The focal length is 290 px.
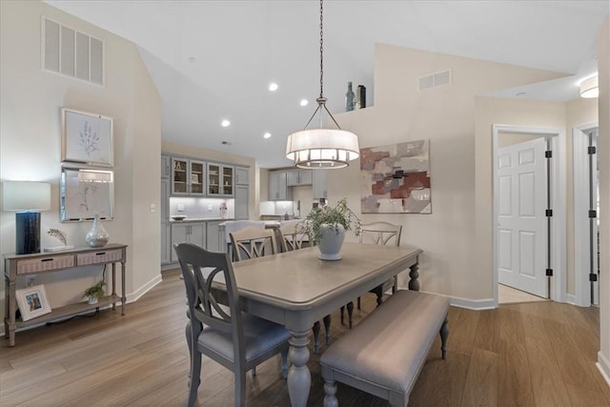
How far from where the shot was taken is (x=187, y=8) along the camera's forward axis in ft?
10.4

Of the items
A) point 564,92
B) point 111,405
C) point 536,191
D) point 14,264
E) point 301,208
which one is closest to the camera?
point 111,405

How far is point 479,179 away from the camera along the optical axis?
10.5 feet

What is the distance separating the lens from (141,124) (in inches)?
148

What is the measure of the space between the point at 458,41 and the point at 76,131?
13.2ft

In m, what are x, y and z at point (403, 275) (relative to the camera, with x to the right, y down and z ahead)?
(1.25, 0.92, 3.69)

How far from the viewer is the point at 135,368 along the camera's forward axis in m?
2.11

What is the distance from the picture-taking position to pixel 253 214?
8.04m

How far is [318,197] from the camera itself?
7566mm

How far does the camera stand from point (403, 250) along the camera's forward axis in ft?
8.45

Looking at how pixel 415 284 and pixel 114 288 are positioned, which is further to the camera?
pixel 114 288

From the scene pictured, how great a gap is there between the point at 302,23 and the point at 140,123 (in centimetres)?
241

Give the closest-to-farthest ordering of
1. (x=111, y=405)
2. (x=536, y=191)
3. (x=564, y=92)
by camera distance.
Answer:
(x=111, y=405)
(x=564, y=92)
(x=536, y=191)

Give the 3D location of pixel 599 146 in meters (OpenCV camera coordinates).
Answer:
(2.11, -0.41, 2.08)

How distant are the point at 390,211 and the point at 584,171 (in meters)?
2.12

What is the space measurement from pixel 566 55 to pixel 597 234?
2105mm

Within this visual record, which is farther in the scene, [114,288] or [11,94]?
[114,288]

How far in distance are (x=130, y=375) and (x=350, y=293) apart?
1.67 m

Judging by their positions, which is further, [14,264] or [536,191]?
[536,191]

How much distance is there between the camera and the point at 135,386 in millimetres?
1900

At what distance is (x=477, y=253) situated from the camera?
10.5 ft

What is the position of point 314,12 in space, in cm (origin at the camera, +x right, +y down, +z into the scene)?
(10, -219, 335)

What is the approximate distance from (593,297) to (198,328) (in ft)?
13.8
